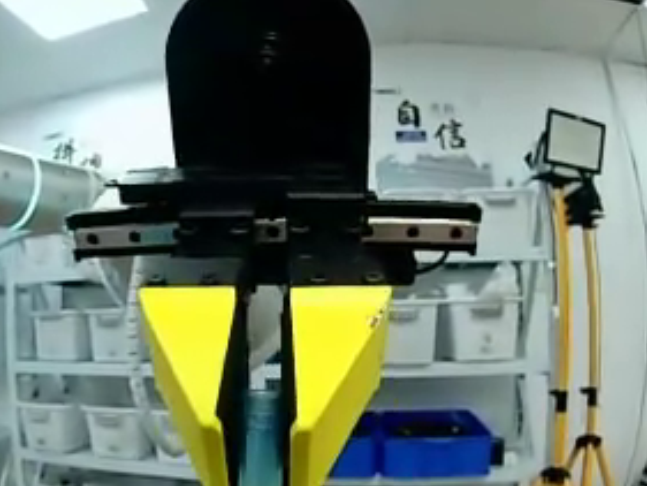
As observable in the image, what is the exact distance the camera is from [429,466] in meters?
1.59

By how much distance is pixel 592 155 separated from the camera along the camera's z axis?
5.323 ft

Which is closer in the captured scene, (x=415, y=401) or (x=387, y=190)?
(x=415, y=401)

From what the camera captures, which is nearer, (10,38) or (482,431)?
(482,431)

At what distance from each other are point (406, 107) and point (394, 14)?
0.50 meters

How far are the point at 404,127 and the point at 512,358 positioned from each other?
4.285ft

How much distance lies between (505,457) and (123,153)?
2.48m

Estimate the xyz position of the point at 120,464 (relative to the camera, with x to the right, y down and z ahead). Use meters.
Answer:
(-0.842, 0.913, 1.754)

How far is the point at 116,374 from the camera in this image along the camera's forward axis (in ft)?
6.05

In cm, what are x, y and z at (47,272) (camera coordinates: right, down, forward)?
(-123.8, 9.9, 194.2)

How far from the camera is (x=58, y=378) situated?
2311mm

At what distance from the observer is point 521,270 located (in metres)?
2.08

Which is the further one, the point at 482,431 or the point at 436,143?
the point at 436,143

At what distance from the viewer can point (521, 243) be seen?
1.79 metres

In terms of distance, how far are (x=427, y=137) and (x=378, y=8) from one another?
0.71 m

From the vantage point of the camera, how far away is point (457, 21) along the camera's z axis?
2.35m

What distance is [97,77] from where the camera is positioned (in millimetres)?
2654

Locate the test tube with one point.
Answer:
(254, 482)
